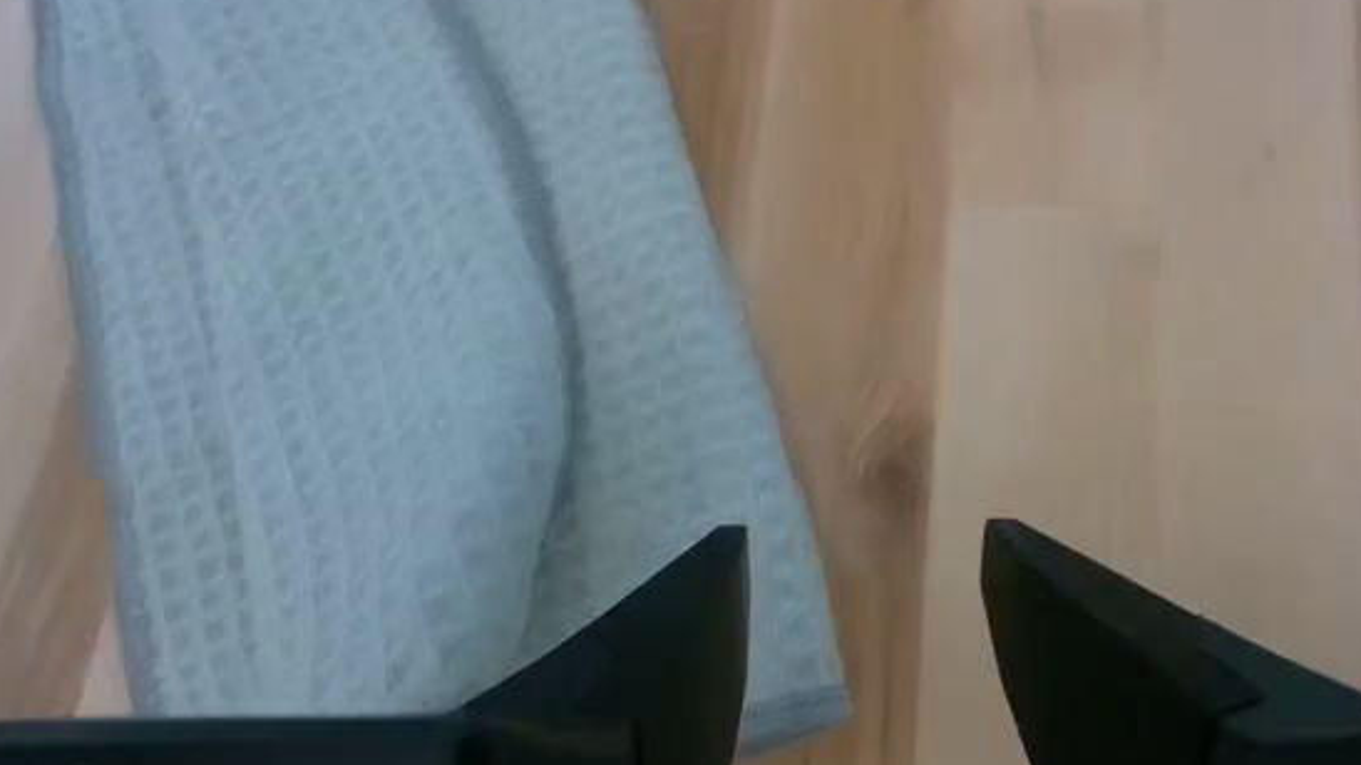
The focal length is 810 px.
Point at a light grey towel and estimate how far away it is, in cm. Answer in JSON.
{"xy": [435, 413], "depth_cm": 16.7}
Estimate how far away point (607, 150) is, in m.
0.184
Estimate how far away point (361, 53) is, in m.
0.196
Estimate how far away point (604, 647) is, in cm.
6.9
